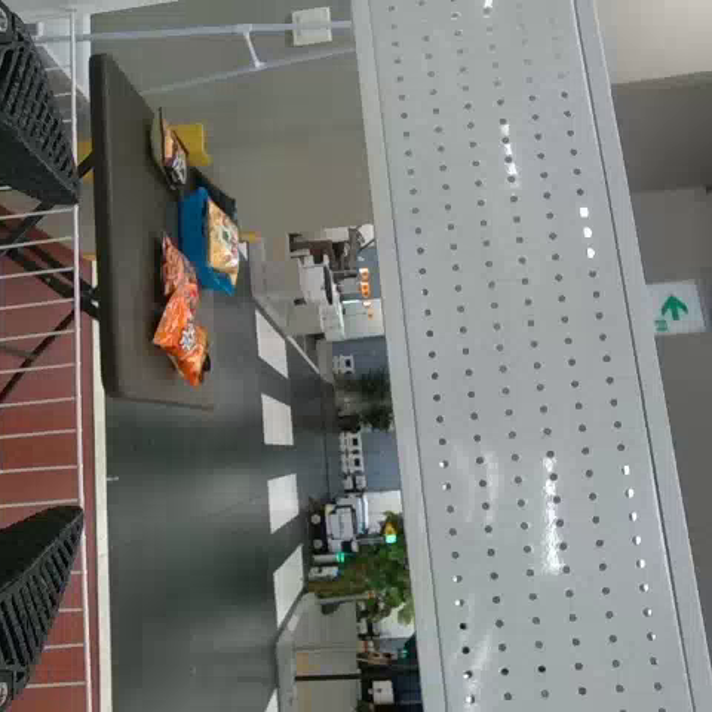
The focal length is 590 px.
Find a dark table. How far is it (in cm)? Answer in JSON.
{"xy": [131, 312], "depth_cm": 124.0}
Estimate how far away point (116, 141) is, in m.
1.27
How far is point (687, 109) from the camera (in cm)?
175.7
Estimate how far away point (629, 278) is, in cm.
42.8
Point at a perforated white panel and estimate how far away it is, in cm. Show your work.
Location: (516, 373)
Edge pixels: (391, 371), (655, 343)
Span in the image = sqrt((655 - 391)**2 + (371 - 343)**2) = 265 px
Actual span ~ 19.1 cm
Depth = focal length * actual span / span in the image = 590 * 19.1 / 265 = 42.5 cm
